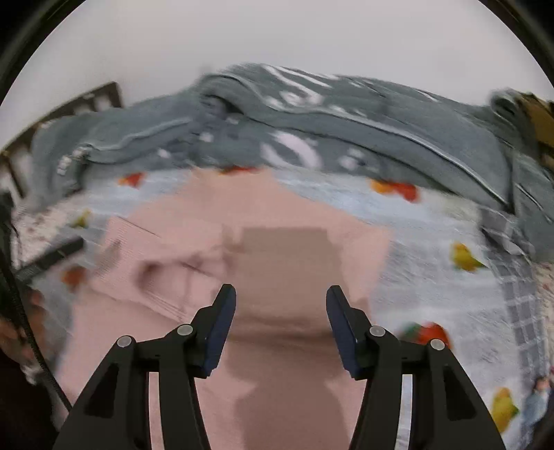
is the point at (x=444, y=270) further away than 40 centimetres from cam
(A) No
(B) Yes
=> A
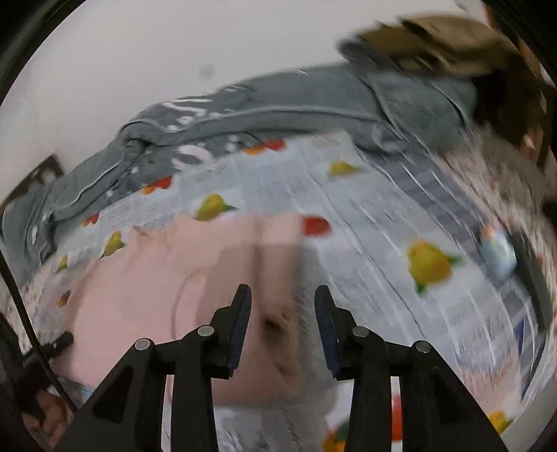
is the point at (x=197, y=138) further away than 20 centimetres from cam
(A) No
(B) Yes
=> B
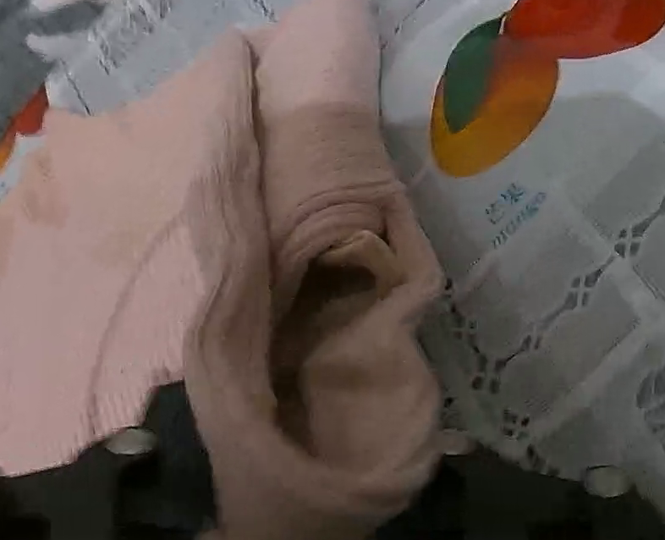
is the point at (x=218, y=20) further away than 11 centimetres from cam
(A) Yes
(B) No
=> A
